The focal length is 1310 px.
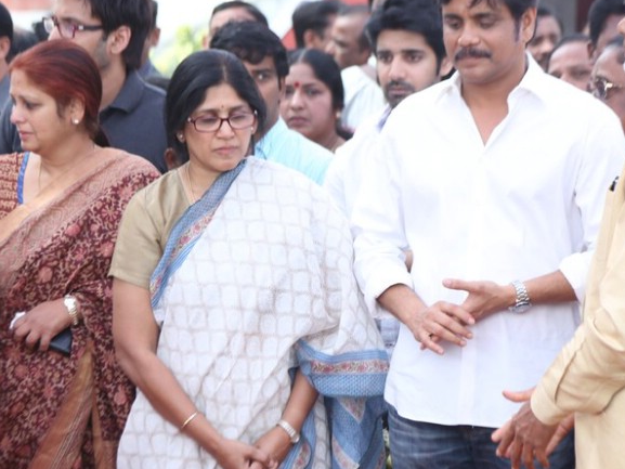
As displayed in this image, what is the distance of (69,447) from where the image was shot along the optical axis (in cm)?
388

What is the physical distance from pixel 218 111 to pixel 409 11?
1250 millimetres

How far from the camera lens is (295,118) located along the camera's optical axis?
5.55m

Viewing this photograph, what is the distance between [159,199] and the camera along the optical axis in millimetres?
3790

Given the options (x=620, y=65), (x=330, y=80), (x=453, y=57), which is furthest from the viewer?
(x=330, y=80)

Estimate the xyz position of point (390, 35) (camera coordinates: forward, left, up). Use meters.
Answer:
(4.78, -0.28, 0.72)

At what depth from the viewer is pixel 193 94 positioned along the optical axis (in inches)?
146

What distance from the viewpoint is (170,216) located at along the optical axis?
148 inches

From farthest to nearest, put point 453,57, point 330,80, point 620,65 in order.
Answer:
point 330,80 → point 620,65 → point 453,57

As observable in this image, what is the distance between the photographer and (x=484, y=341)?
11.3 ft

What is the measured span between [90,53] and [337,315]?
59.2 inches

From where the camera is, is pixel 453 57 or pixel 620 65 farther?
pixel 620 65

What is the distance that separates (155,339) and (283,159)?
3.89ft

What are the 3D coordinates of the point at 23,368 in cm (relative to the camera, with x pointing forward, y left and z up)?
(392, 86, -40)

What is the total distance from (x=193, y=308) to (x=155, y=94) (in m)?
1.34

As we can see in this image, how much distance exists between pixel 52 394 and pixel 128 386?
0.73 ft

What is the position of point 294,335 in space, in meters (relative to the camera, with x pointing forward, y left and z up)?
(3.68, 0.05, -0.28)

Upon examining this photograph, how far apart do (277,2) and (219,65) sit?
895 centimetres

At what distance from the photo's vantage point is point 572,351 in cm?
285

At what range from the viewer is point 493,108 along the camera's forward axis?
3.60 meters

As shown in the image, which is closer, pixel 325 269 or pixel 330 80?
pixel 325 269

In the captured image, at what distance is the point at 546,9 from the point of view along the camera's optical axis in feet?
23.2
